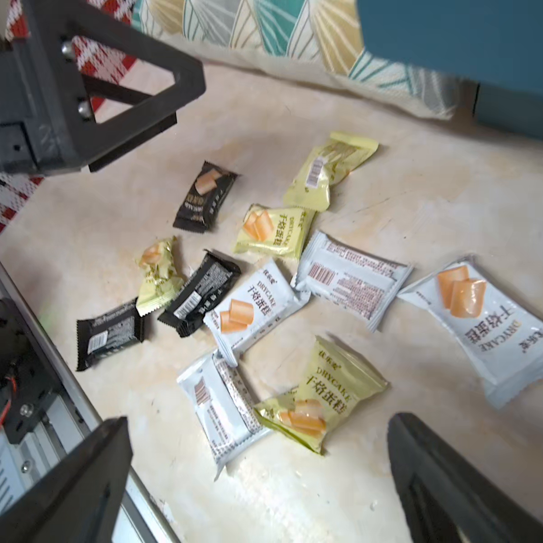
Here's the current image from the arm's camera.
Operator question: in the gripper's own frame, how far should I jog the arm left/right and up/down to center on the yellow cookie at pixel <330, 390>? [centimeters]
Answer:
Right 4.8 centimeters and down 6.7 centimeters.
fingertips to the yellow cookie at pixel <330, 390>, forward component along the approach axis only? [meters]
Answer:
0.081 meters.
